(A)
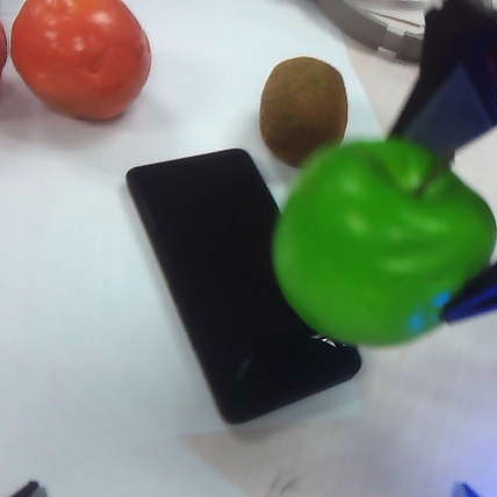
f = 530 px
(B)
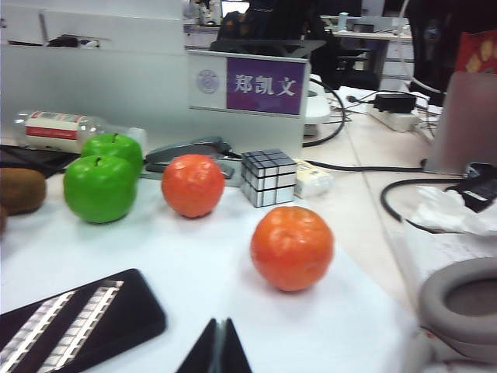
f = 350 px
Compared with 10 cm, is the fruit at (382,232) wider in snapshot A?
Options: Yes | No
No
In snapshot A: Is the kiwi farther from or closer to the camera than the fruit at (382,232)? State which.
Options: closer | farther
farther
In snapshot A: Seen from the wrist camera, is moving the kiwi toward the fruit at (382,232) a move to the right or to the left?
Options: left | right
right
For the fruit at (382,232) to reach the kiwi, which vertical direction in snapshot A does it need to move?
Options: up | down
up
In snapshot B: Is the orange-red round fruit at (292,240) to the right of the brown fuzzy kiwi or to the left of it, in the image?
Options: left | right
right
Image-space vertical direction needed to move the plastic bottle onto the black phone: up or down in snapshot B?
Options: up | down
down
